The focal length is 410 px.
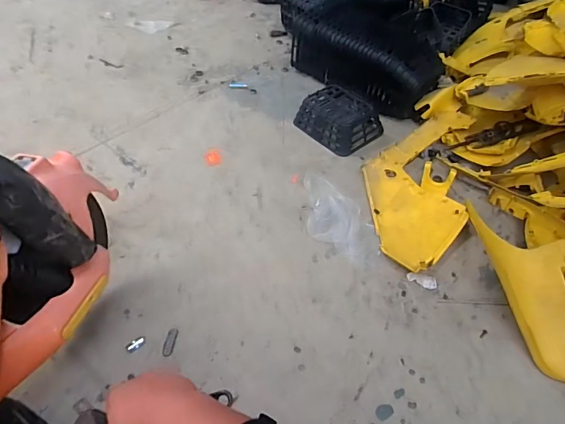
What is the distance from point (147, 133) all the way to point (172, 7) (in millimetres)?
1180

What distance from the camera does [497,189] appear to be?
1.354m

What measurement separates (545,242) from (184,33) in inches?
78.62

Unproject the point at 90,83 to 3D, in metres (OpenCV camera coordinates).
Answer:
(-0.812, -0.554, 1.913)

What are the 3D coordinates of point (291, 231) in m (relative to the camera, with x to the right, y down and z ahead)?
(0.035, 0.061, 1.310)

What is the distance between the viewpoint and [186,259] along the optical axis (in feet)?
4.029

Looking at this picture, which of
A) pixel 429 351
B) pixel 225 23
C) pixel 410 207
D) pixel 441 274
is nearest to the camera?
pixel 429 351

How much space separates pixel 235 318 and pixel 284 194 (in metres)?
0.477

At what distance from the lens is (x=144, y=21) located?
7.690ft

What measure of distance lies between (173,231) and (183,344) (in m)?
0.373

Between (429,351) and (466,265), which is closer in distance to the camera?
(429,351)

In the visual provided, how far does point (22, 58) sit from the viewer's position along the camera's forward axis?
2048mm

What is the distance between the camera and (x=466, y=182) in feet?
4.727

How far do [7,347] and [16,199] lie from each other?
25.2 cm

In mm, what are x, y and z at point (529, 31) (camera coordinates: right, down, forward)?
(988, -723, 1509)

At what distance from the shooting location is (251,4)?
8.542 feet

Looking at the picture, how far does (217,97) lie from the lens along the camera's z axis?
6.039ft

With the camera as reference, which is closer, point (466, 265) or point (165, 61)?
point (466, 265)

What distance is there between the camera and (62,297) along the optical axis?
0.836 m

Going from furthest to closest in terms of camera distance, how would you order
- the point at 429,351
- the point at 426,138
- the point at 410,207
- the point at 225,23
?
the point at 225,23 → the point at 426,138 → the point at 410,207 → the point at 429,351

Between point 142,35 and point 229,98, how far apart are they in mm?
767

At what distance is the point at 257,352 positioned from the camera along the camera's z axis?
1046 mm

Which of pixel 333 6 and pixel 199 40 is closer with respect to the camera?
pixel 333 6
